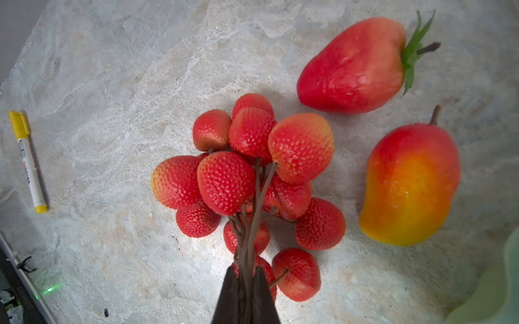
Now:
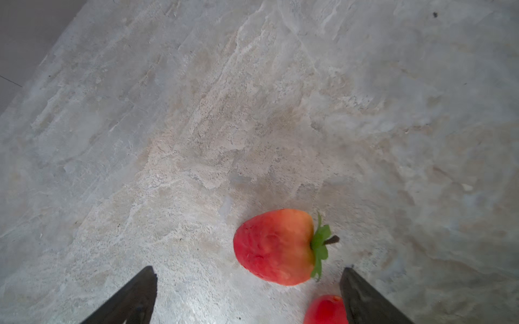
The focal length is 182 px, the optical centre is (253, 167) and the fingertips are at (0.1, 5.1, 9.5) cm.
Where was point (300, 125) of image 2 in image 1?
out of view
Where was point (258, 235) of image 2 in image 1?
[335, 48]
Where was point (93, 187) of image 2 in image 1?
[151, 43]
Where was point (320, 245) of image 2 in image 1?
[413, 54]
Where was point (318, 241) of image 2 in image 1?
[409, 52]
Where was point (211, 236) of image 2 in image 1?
[271, 86]
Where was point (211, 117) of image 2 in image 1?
out of view
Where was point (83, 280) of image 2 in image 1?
[145, 128]
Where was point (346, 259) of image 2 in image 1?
[426, 106]
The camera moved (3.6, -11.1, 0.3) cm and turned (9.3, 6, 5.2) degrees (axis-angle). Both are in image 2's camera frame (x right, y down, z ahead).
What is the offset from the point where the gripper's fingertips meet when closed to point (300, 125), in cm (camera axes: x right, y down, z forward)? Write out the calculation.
Same point in image 1: out of view, so can't triangulate
Depth by eye: about 19.2 cm
Right of the camera: about 4.9 cm
Down from the camera: about -4.1 cm
From the fingertips = (right, down, depth) - fingertips = (4.9, -4.1, 19.2) - (0.1, 5.1, 9.5) = (4.8, -9.2, 9.7) cm
Would the fingertips close on that exact spot? no
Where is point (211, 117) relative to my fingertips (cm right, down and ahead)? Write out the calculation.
Same point in image 1: out of view, so can't triangulate
Depth by eye: about 20.9 cm
Right of the camera: about -4.9 cm
Down from the camera: about -5.3 cm
From the fingertips = (right, down, depth) - fingertips = (-4.9, -5.3, 20.9) - (0.1, 5.1, 9.5) = (-5.0, -10.4, 11.4) cm
Would the fingertips close on that exact spot? no
